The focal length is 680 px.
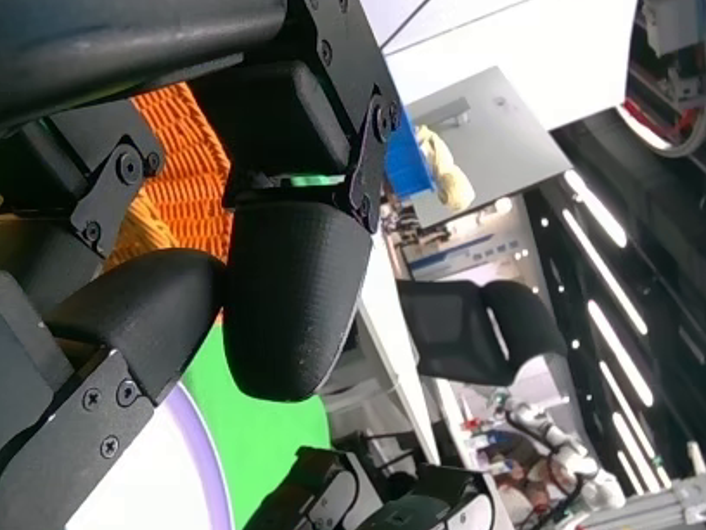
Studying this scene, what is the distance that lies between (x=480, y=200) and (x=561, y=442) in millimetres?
1221

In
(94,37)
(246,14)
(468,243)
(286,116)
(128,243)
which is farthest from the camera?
(468,243)

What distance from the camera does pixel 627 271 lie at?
16.849 feet

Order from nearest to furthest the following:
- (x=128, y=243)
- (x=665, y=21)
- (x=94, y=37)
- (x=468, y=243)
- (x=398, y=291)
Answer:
1. (x=94, y=37)
2. (x=128, y=243)
3. (x=398, y=291)
4. (x=665, y=21)
5. (x=468, y=243)

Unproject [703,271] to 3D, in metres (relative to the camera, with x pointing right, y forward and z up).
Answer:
(2.156, 4.339, -0.031)

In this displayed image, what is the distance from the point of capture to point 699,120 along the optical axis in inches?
153.51

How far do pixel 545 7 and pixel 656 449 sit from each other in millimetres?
4304

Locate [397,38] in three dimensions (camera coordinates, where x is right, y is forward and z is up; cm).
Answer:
(12.3, 188.5, 63.5)

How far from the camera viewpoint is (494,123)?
152.9cm

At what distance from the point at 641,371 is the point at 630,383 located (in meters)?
0.12

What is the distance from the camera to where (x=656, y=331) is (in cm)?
522.9

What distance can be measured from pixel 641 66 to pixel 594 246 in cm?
144.2

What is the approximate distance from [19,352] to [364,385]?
4.645 ft

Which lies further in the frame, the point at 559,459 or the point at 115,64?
the point at 559,459

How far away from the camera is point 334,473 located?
0.32 meters

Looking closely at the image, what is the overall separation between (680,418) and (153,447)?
5554mm

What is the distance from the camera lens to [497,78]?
1635mm

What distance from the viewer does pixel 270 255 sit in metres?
0.14

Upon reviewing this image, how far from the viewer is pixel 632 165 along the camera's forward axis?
182.08 inches

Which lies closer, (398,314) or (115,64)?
(115,64)

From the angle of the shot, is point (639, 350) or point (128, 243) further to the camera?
point (639, 350)

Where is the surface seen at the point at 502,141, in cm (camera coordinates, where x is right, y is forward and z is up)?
(32.3, 148.8, 27.0)

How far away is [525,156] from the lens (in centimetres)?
143.7
